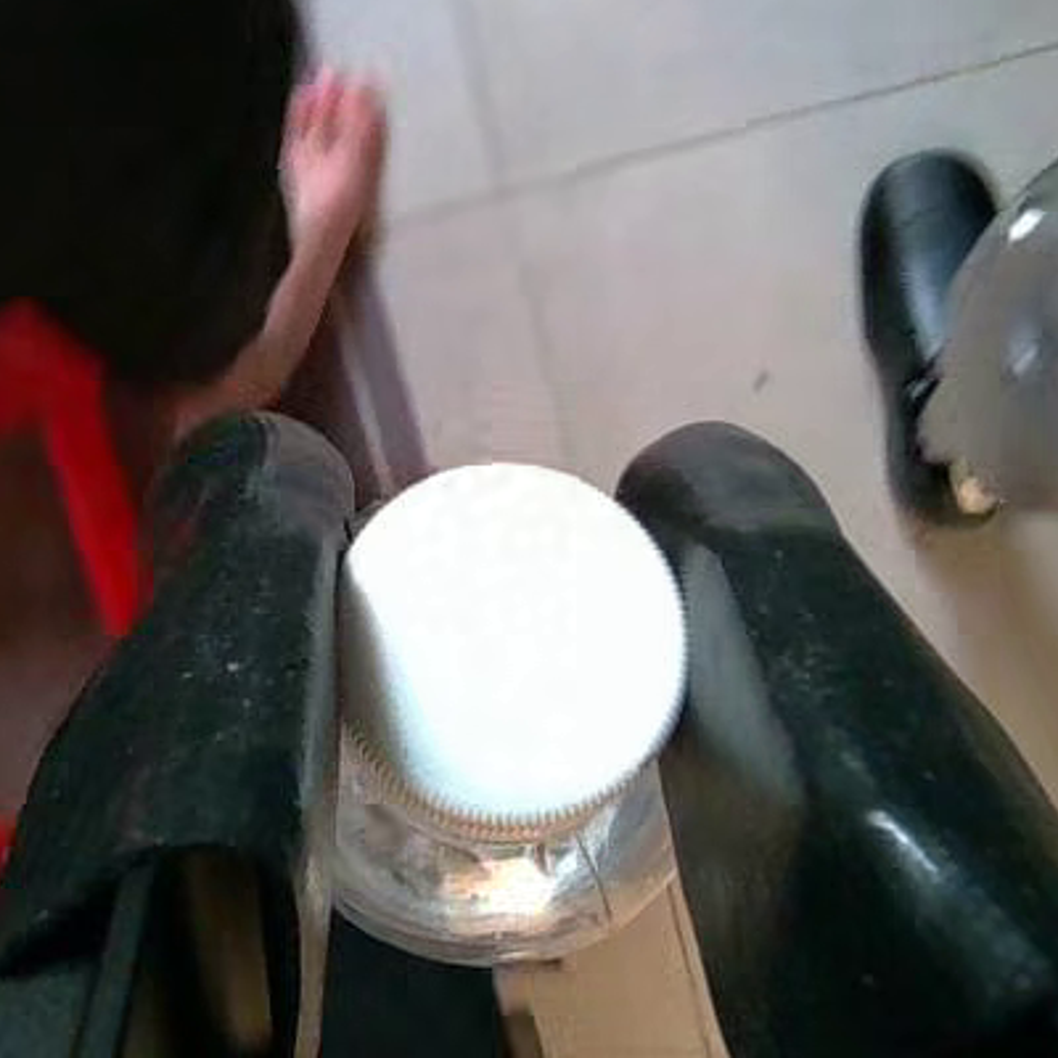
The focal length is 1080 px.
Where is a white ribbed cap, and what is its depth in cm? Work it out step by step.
Pixel: (509, 622)
Edges: (511, 466), (511, 834)
Apparent size = 834 - 466 = 368 px
Real size ~ 2.7 cm
Depth = focal length * real size / apparent size = 1080 * 2.7 / 368 = 7.9 cm
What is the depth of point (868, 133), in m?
0.576
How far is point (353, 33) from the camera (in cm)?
63.7
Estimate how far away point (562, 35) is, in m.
0.607
